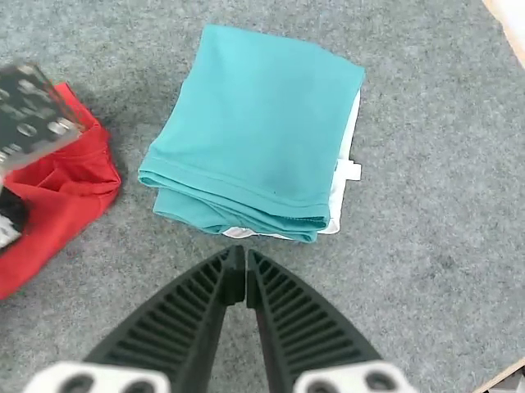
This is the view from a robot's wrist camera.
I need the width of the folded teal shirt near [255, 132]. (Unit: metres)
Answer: Looks like 0.160 meters.
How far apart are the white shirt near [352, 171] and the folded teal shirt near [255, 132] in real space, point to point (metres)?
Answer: It comes to 0.087 meters.
